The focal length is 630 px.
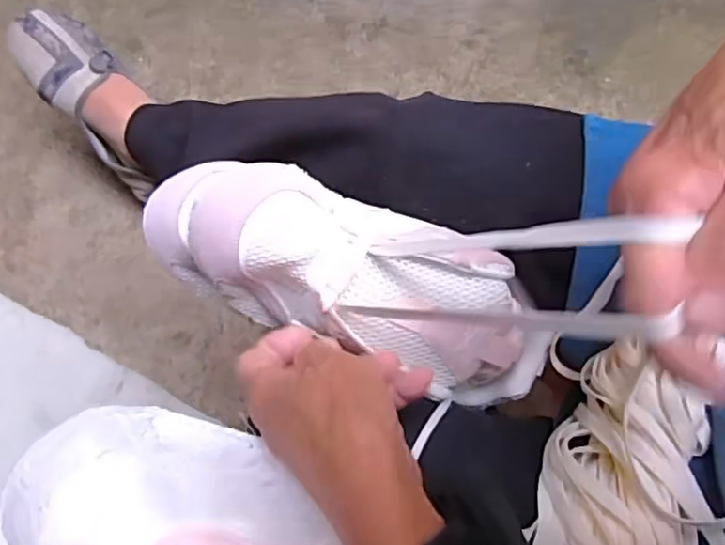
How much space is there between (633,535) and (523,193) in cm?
18.7

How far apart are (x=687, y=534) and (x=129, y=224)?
625 millimetres

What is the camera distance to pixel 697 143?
0.211 meters

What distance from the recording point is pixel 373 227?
36.3 cm

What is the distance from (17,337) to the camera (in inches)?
27.77

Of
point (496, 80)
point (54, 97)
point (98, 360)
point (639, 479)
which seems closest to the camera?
point (639, 479)

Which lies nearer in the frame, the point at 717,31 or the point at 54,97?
the point at 54,97

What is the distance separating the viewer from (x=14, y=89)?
769 millimetres

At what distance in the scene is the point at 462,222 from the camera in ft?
1.244

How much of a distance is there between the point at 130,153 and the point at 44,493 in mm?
428

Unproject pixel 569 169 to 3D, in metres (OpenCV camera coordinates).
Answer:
(0.119, -0.059, 0.362)

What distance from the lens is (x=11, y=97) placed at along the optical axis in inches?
30.25

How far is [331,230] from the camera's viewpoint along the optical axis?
0.344m

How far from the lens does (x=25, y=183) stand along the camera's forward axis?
29.45 inches

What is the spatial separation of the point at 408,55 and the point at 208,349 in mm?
427

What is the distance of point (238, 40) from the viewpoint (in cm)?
77.9

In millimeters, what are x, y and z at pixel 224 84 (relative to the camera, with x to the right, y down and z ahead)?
(-168, -230, 769)

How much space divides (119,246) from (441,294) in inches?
19.47

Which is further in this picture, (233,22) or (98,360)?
(233,22)

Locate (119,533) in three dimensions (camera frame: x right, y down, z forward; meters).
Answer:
(-0.115, 0.123, 0.298)

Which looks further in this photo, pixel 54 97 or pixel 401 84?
pixel 401 84

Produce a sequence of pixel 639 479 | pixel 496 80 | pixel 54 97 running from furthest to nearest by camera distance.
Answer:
pixel 496 80, pixel 54 97, pixel 639 479

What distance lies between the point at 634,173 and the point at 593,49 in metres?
0.644
